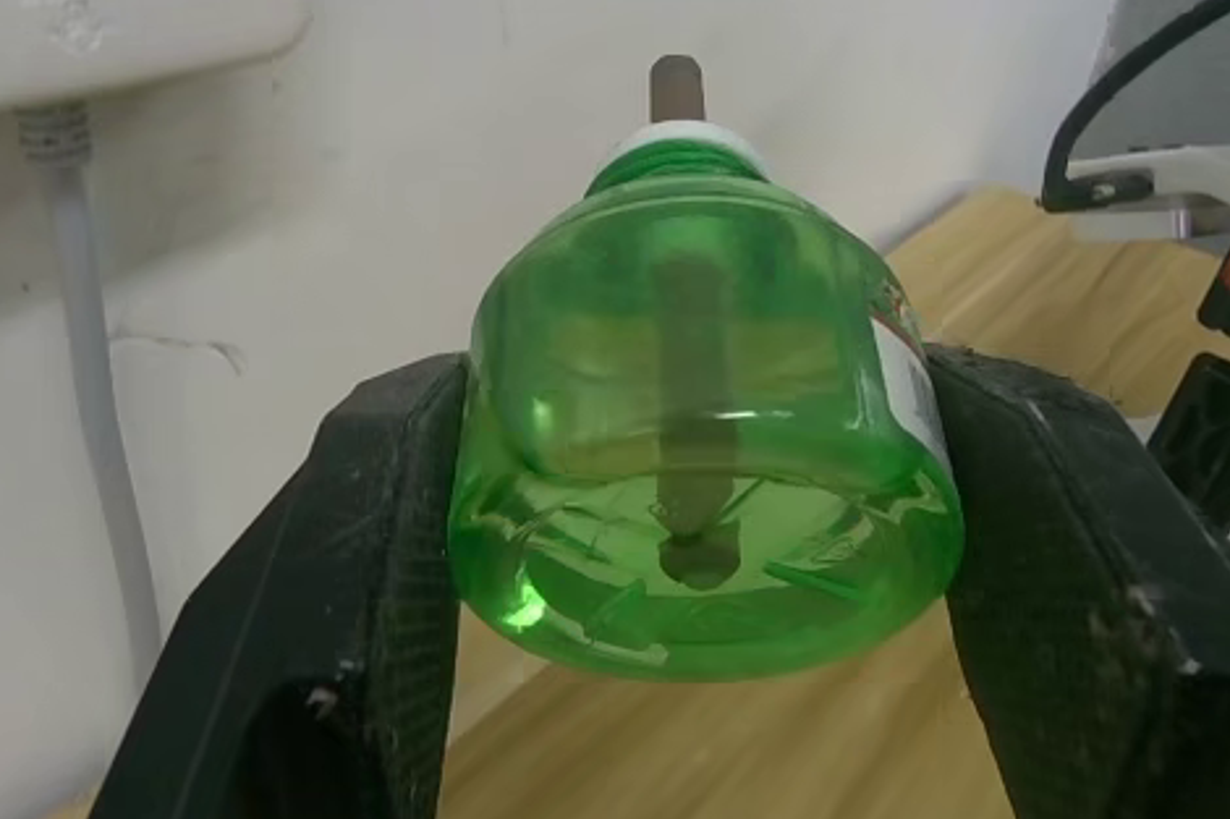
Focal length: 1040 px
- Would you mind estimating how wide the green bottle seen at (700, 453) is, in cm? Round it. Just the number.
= 4
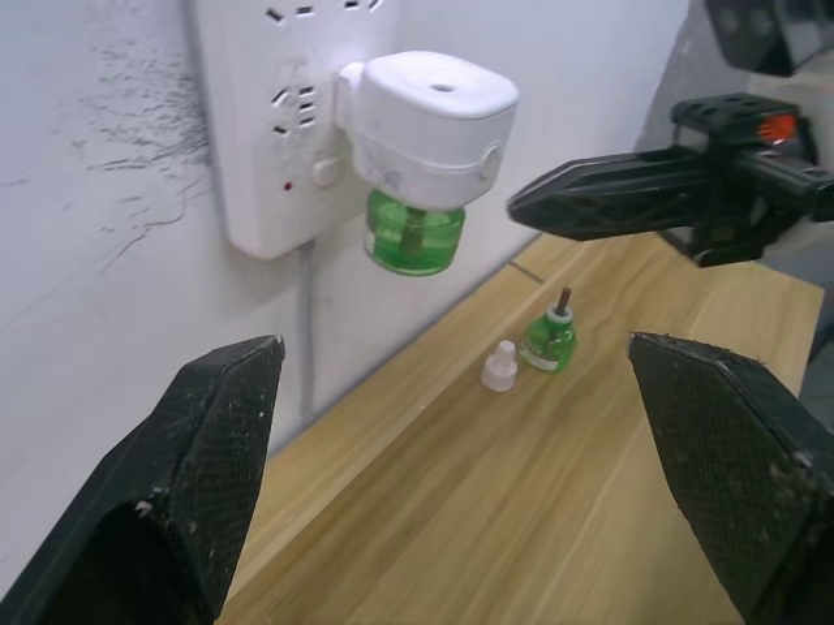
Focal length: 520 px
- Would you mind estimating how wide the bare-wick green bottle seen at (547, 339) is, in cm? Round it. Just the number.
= 4
